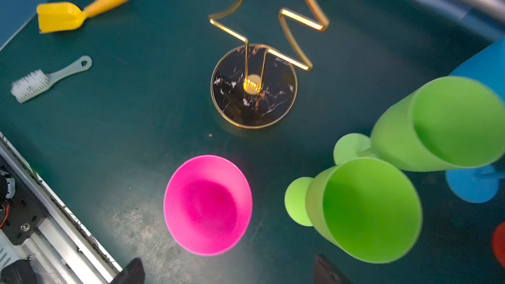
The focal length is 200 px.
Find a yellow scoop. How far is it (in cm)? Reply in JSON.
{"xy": [60, 16], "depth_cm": 42.9}
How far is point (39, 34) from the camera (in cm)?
45.1
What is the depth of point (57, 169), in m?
0.385
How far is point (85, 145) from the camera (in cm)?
38.9
